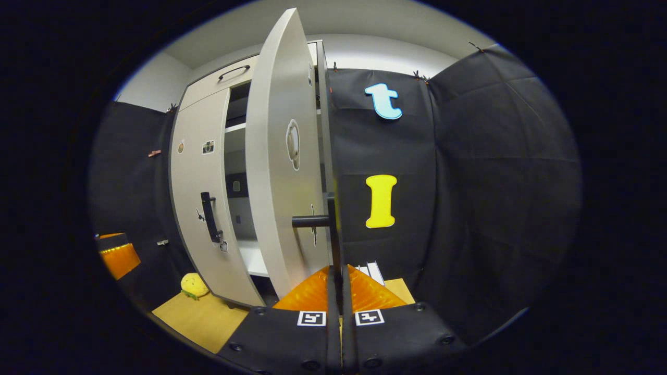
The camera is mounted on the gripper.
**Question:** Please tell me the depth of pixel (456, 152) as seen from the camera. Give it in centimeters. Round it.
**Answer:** Approx. 51 cm.

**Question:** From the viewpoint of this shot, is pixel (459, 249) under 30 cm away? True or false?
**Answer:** False.

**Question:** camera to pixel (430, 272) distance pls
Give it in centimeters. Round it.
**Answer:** Approx. 69 cm.

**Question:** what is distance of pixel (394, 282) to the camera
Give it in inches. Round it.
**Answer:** Approx. 24 in.

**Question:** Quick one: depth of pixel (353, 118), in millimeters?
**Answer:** Approx. 586 mm.

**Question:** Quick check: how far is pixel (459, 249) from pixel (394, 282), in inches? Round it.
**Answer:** Approx. 15 in.

